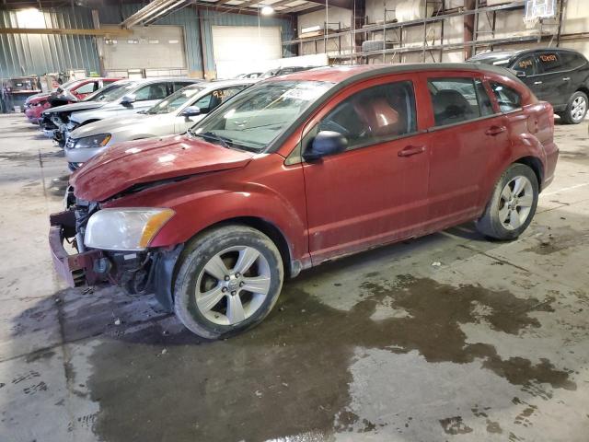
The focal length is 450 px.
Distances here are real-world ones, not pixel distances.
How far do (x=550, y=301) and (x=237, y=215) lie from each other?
7.38ft

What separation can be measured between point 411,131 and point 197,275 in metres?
1.89

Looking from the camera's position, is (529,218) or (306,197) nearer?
(306,197)

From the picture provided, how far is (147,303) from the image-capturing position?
3.32 meters

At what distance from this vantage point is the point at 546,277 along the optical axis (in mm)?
3475

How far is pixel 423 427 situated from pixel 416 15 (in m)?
18.0

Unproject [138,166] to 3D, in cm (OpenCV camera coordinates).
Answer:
(-97, -34, 279)

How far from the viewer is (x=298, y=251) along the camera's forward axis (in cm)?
300

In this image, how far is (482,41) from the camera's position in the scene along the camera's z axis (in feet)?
48.9

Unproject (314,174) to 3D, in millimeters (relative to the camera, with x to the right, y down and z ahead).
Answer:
(129, -304, 2938)

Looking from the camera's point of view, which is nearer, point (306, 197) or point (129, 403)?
point (129, 403)

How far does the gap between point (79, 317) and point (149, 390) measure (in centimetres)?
110

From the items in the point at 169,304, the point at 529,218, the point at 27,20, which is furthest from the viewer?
the point at 27,20

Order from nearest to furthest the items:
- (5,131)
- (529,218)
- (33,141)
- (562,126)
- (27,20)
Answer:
1. (529,218)
2. (562,126)
3. (33,141)
4. (5,131)
5. (27,20)

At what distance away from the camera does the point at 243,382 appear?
244 centimetres

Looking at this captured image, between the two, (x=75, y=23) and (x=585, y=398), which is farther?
(x=75, y=23)

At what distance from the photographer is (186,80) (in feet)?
32.5

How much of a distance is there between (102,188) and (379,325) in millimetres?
1914

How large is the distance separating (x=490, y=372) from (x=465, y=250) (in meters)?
1.77

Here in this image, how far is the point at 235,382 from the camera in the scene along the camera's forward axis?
2438 millimetres

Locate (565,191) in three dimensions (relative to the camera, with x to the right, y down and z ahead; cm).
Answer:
(348, -38, 577)

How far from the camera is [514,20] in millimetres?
14781

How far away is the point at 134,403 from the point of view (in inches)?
91.0
